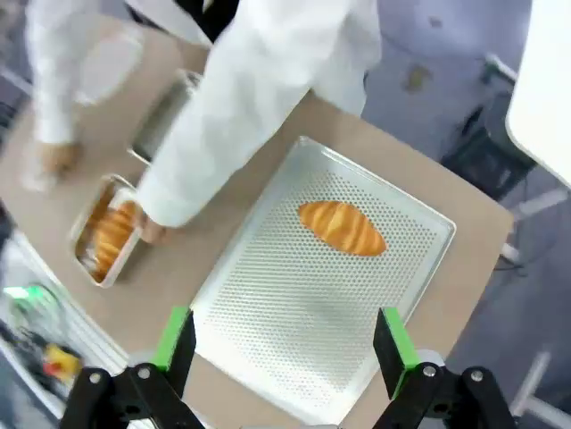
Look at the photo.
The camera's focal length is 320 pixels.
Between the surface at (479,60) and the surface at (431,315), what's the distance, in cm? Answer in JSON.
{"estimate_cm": 171.7}

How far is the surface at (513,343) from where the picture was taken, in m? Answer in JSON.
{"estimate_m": 1.169}

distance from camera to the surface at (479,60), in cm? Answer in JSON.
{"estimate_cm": 147.4}

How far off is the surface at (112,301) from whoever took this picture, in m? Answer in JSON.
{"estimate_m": 0.551}

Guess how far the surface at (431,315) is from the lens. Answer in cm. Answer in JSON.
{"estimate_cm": 46.9}

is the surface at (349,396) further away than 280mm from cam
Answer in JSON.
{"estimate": true}

